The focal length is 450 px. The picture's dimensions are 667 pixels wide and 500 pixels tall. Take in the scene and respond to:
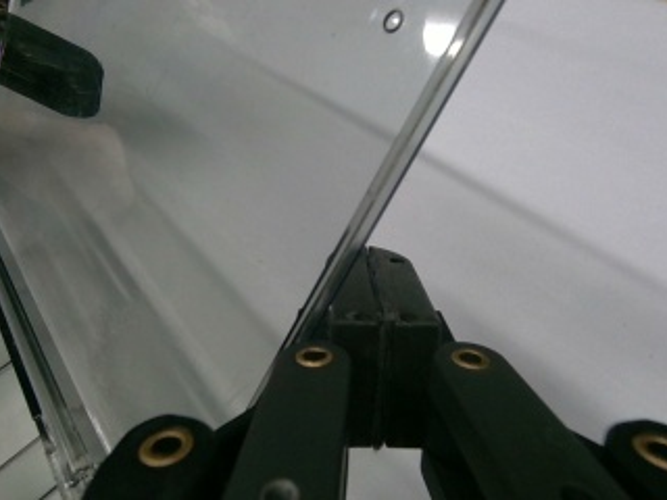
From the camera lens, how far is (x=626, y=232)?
0.509 ft

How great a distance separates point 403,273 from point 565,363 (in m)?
0.071

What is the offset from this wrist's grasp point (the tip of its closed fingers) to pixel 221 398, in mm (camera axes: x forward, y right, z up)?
(30, -41, -39)

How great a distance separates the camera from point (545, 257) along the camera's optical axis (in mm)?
155

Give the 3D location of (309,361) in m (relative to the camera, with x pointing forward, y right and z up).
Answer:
(0.071, -0.004, -0.018)

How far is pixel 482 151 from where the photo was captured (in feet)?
0.624

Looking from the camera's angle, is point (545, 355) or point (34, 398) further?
point (545, 355)

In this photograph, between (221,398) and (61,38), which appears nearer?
(221,398)

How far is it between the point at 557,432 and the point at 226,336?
0.405ft

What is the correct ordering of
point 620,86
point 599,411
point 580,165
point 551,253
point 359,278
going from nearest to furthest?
point 359,278 → point 599,411 → point 551,253 → point 580,165 → point 620,86

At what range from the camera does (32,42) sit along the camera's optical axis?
0.167 m

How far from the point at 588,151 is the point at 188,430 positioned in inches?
7.21

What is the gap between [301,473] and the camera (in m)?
0.049

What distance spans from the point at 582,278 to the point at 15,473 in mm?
195

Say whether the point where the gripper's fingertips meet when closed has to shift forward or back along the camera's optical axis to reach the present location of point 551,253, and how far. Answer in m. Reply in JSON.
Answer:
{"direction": "forward", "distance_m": 0.043}

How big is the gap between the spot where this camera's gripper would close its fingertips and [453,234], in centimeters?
6.8

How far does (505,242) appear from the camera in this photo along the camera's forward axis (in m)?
0.161

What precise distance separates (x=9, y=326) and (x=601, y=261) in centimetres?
18.2

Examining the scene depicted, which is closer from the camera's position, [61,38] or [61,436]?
[61,436]

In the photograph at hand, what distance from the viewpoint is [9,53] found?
0.555ft

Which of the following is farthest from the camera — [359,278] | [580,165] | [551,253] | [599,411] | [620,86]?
[620,86]

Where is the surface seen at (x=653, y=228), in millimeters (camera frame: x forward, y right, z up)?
(154, 107, 7)

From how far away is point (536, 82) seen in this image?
0.215 metres

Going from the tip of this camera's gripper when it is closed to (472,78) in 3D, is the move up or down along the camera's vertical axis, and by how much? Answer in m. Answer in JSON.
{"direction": "up", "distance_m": 0.093}

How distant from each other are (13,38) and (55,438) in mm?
152

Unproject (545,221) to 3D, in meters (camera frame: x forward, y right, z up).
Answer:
(0.163, 0.075, 0.010)

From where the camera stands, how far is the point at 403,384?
76mm
